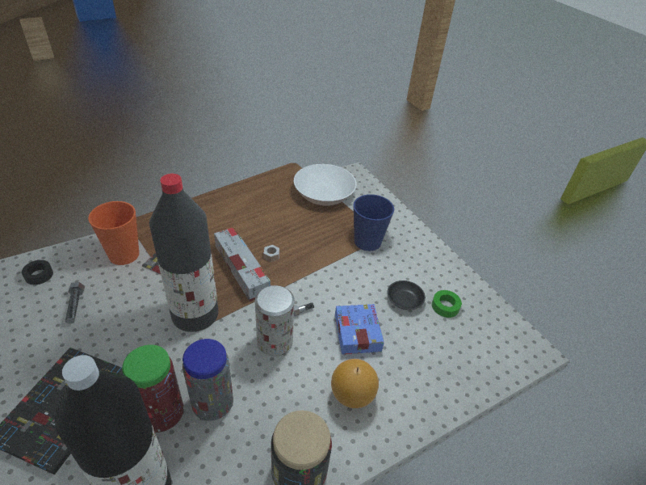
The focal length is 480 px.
**Question:** How far does the jar at (x=156, y=385) lie from the point of view of this shot?
[a] 66.7 cm
[b] 322.5 cm
[c] 112.8 cm
[d] 190.7 cm
**Answer:** a

**Question:** How far from the camera would you say the nut at (x=271, y=250) is?
[a] 104.7 cm
[b] 51.0 cm
[c] 215.0 cm
**Answer:** a

**Question:** Which is nearer in depth, the point at (x=614, y=207) or the can at (x=274, y=320)?
[a] the can at (x=274, y=320)
[b] the point at (x=614, y=207)
**Answer:** a

**Question:** What is the true 3D distance from the nut at (x=271, y=250) to the jar at (x=156, y=385)?
[a] 64.6 cm
[b] 29.7 cm
[c] 43.8 cm
**Answer:** c

